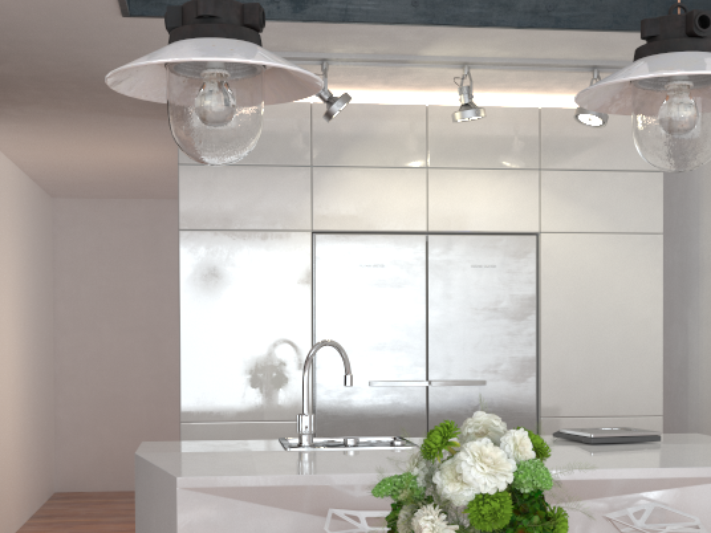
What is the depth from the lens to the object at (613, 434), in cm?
459.0
